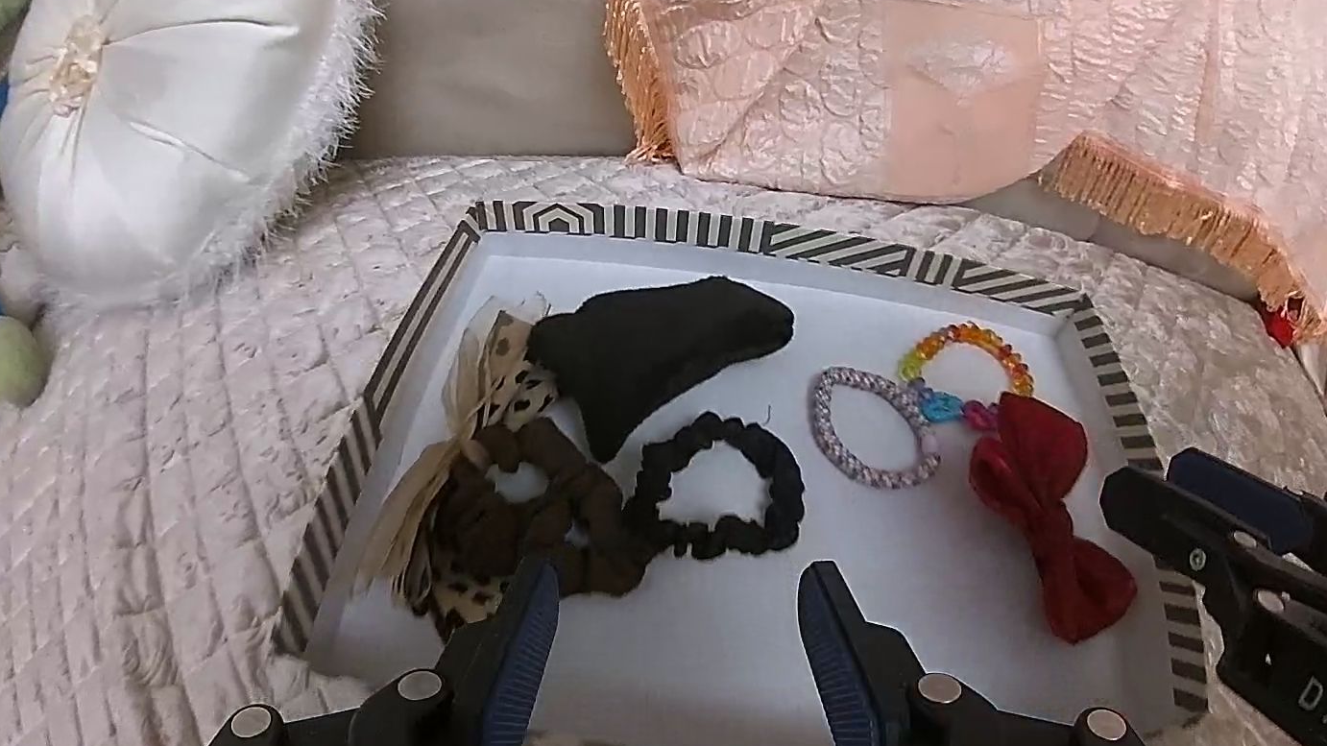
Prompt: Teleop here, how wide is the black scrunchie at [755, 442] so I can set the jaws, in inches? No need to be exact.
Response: My estimate is 2 in.

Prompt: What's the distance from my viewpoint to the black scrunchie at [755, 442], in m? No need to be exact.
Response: I'd estimate 0.21 m.

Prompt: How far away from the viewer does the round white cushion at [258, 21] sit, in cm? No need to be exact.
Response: The camera is 19 cm from the round white cushion at [258, 21].

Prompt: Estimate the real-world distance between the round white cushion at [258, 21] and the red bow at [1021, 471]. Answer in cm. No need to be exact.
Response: Roughly 41 cm.

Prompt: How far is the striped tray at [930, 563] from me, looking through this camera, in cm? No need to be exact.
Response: The depth is 19 cm.

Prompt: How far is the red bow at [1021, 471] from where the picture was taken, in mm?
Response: The depth is 190 mm.

